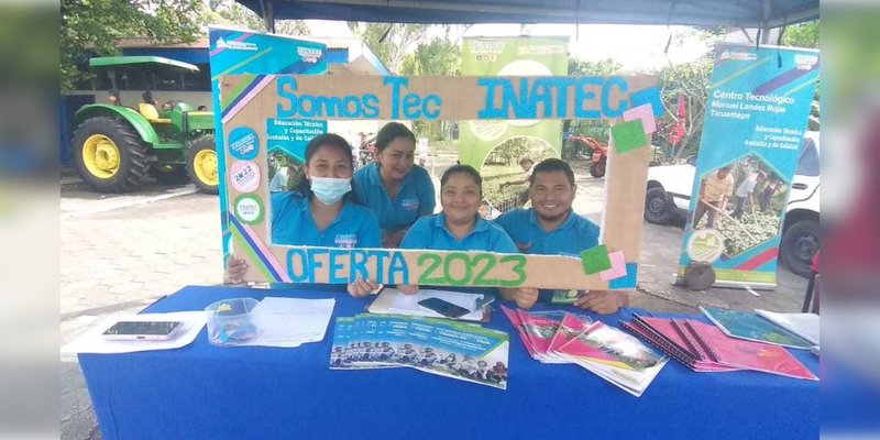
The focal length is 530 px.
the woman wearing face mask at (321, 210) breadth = 0.38 m
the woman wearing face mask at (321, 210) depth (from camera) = 1.82 m
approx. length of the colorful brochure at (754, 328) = 0.35 m
